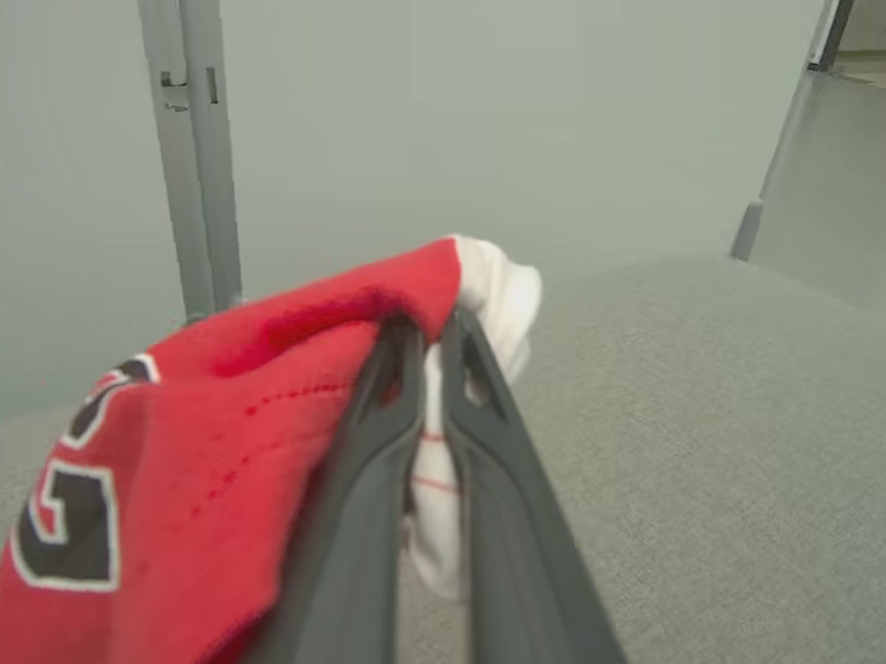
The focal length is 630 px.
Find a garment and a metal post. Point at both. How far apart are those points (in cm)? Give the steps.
Garment: at (196, 467), depth ≈ 7.3 cm
Metal post: at (188, 84), depth ≈ 59.7 cm
Gap across the image ≈ 29.3 cm
Depth gap = 59.7 - 7.3 = 52.4 cm
Straight-line distance = √(gap across the image² + depth gap²) = √(29.3² + 52.4²) = 60.0 cm
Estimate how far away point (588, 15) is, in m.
0.782
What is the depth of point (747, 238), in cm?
116.1
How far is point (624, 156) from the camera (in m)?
0.931
